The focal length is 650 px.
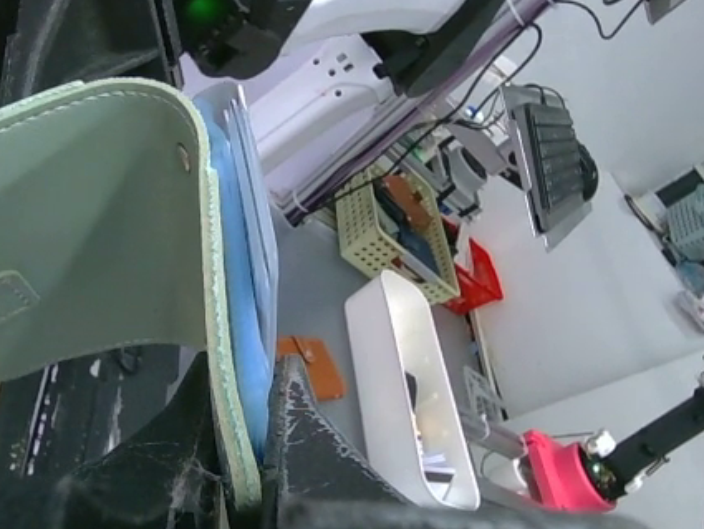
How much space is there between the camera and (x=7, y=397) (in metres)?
0.491

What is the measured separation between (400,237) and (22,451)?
0.744 m

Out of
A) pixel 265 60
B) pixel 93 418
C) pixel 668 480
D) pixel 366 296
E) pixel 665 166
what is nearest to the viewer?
pixel 265 60

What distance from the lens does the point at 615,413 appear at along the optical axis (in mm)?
2611

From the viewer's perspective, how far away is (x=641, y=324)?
9.133ft

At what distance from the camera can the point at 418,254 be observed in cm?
112.5

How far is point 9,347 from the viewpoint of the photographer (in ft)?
0.524

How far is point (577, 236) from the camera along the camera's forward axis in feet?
10.519

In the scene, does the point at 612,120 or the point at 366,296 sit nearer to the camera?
the point at 366,296

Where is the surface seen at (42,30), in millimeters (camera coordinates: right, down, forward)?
(-77, -58, 152)

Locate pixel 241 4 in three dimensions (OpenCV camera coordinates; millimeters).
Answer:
(-53, -125, 303)

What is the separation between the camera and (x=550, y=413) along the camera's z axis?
2.842 meters

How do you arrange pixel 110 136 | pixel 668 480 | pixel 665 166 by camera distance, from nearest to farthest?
pixel 110 136, pixel 668 480, pixel 665 166

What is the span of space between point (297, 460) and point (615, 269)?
3128 millimetres

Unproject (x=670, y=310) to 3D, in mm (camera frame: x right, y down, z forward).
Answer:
(1281, 187, 2728)

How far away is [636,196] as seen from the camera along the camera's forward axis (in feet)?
10.518

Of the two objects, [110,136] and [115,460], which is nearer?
[115,460]

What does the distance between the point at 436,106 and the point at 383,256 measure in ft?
0.784

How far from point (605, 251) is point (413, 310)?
2.376m

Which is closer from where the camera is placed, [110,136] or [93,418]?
[110,136]

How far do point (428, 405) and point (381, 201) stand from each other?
0.370 m

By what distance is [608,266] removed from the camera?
9.885 ft

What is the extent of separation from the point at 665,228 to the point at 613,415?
3.178 ft
